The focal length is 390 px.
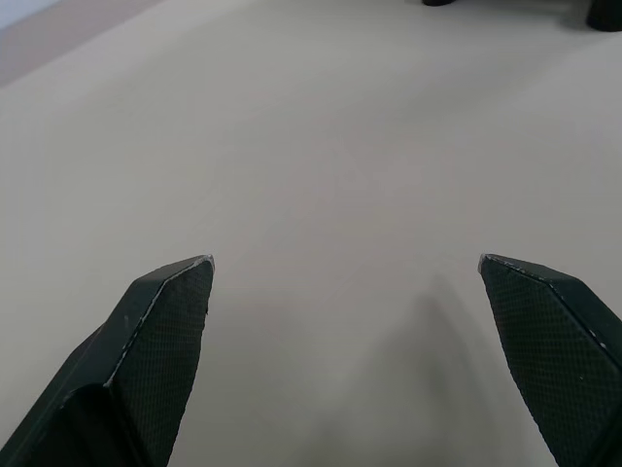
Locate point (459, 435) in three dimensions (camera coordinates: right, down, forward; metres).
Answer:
(0.035, 0.047, 0.089)

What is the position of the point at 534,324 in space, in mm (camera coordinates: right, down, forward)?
(46, 18, 77)

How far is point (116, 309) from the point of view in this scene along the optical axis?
0.222 feet

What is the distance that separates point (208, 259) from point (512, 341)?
0.246 feet

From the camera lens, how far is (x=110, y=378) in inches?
2.17

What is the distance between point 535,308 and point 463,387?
0.032m

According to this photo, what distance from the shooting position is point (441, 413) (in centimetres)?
9.5

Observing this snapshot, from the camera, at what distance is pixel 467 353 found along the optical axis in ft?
0.338

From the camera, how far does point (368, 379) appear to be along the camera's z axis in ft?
0.351

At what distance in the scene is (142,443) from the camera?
0.061 m

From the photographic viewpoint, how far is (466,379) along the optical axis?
98 mm

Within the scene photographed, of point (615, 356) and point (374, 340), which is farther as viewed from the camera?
point (374, 340)

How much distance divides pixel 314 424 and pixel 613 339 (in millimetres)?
71

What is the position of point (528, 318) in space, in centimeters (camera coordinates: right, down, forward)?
(4.6, 1.8, 8.0)

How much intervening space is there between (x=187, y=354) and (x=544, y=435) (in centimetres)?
7.3

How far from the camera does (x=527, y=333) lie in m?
0.080

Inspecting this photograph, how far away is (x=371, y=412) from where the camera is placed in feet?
0.331

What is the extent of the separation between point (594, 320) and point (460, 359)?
0.145ft

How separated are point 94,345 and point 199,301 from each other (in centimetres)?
3.1
